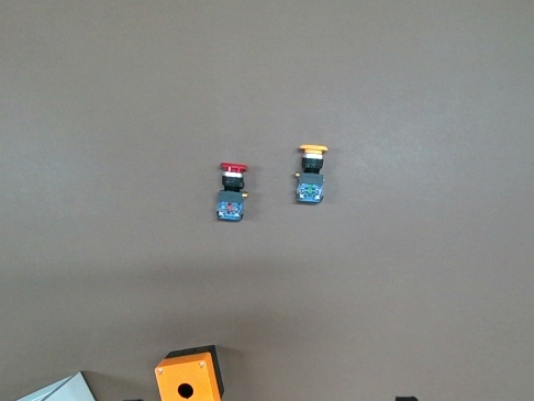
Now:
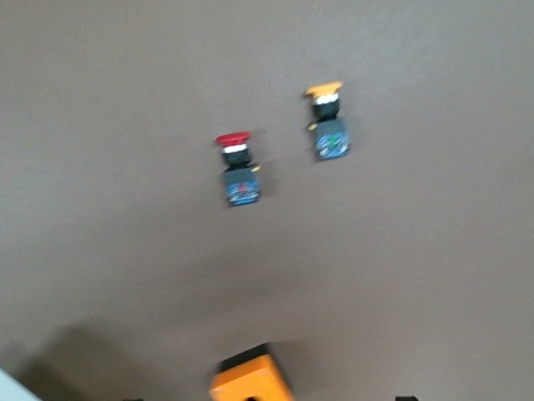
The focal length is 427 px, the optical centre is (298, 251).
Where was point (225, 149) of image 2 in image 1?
[225, 173]
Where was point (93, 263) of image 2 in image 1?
[92, 236]
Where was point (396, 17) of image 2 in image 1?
[381, 111]
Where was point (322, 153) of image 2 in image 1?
[300, 196]
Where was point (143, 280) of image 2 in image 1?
[128, 262]
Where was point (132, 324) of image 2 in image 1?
[106, 297]
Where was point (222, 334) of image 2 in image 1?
[179, 327]
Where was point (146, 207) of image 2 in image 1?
[150, 202]
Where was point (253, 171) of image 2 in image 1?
[242, 196]
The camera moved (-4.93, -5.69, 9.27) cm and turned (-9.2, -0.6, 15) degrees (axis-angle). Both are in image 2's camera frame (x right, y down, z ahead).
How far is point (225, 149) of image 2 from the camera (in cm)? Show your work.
Match in image 1: (225, 173)
Lens distortion: small
With the camera's turn undone = (225, 173) rotated by (9.2, 0.6, -15) degrees = (199, 123)
Disparity in x = 199 - 225 = -26 px
Pixels from centre = 199 - 298 = -99 px
Depth = (focal length * move right - pixels from centre * move ahead) / disparity = (427 * (-4.93) - (-99) * 9.27) / (-26) = (-2105.11 - (-917.73)) / (-26) = -1187.38 / (-26) = 45.7 cm
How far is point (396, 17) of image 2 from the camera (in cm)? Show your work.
Match in image 1: (381, 111)
Lens distortion: small
With the camera's turn undone = (381, 111) rotated by (9.2, 0.6, -15) degrees = (340, 11)
Disparity in x = 340 - 396 = -56 px
Pixels from centre = 340 - 298 = 42 px
Depth = (focal length * move right - pixels from centre * move ahead) / disparity = (427 * (-4.93) - 42 * 9.27) / (-56) = (-2105.11 - 389.34) / (-56) = -2494.45 / (-56) = 44.5 cm
